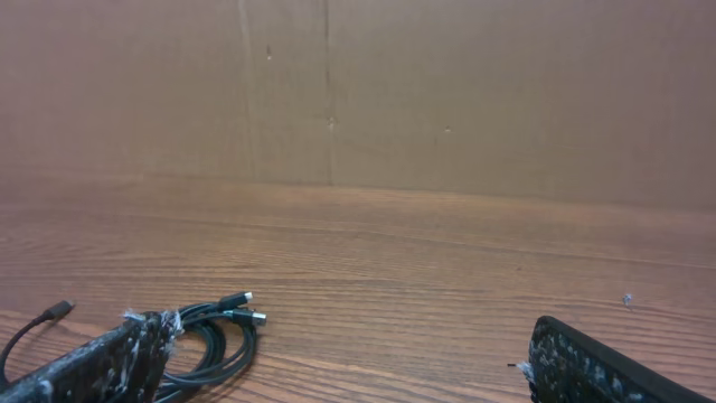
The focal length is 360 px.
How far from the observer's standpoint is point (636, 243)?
0.473 metres

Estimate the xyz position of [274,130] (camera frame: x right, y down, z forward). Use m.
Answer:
(-0.142, -0.123, 0.643)

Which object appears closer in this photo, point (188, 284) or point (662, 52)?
point (188, 284)

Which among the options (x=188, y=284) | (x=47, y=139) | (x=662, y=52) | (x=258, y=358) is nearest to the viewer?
(x=258, y=358)

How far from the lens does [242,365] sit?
0.296 metres

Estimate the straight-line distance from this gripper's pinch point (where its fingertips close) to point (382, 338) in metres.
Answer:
0.257

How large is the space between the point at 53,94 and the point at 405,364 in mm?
812

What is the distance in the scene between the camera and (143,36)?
2.019 ft

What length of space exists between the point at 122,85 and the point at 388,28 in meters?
0.495

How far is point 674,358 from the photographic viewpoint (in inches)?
12.10

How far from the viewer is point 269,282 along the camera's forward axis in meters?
0.411

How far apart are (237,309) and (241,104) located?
1.347 feet

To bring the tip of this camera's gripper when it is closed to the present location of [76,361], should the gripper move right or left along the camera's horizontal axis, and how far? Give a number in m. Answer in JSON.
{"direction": "left", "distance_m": 0.051}

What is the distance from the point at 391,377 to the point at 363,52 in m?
0.461

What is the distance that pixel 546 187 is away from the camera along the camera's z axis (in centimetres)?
59.6

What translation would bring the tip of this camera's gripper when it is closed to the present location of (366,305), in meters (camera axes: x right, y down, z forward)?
(0.012, 0.074, 0.279)

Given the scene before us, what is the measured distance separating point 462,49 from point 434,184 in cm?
21.7

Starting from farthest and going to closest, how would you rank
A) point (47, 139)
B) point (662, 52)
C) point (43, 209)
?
point (47, 139) → point (43, 209) → point (662, 52)

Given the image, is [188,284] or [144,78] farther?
[144,78]

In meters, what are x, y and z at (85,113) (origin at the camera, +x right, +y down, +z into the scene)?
(-0.523, -0.167, 0.698)

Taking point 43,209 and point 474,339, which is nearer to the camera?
point 474,339

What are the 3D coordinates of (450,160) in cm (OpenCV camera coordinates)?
(16.0, -6.5, 60.7)

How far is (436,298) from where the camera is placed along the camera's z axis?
38.3 centimetres

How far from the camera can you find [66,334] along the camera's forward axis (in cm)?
34.4

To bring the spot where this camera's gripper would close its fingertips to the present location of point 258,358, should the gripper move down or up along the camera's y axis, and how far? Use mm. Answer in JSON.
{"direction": "down", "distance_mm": 104}

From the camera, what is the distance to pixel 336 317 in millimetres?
360

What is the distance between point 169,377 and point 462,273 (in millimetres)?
308
